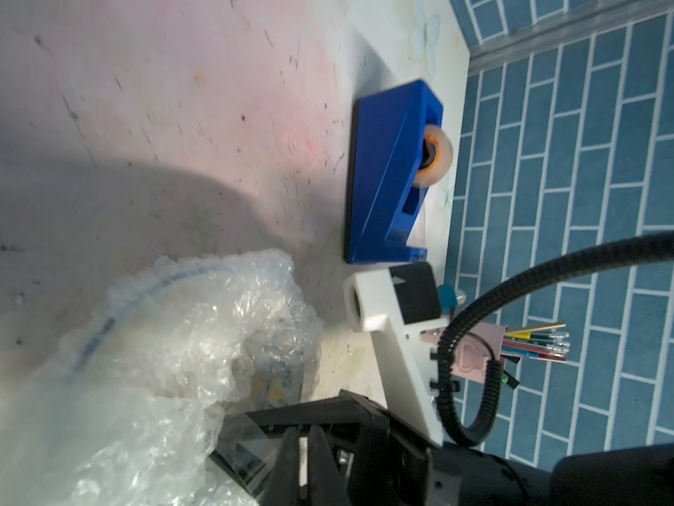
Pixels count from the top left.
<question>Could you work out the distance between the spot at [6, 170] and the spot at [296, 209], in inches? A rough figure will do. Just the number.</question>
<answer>7</answer>
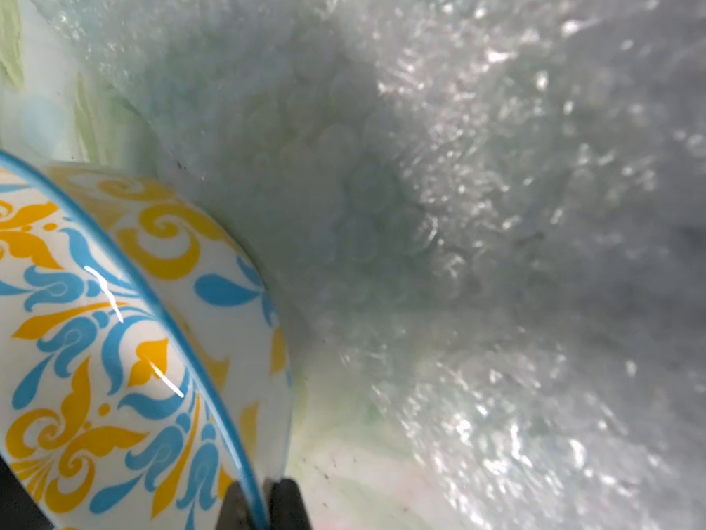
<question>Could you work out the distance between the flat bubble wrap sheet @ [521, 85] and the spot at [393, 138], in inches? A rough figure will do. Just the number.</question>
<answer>1</answer>
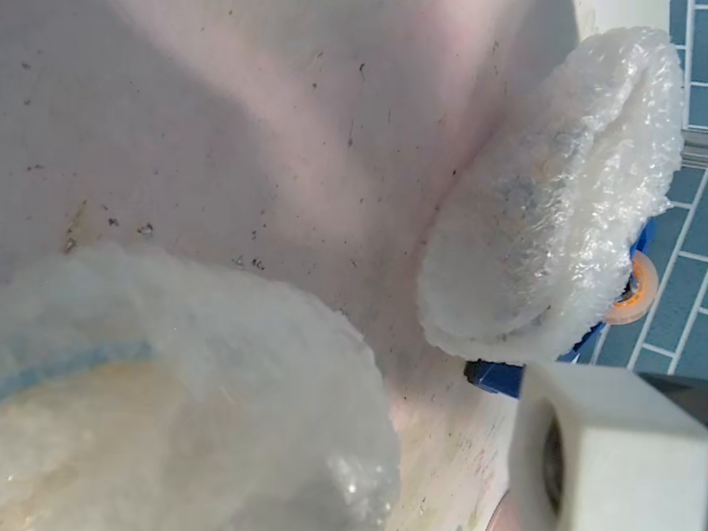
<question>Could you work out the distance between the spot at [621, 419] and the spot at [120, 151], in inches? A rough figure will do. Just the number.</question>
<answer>5</answer>
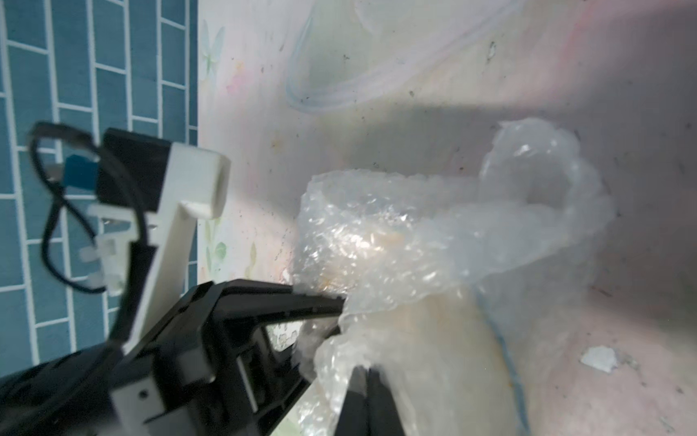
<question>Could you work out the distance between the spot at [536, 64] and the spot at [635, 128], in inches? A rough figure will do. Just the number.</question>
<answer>2</answer>
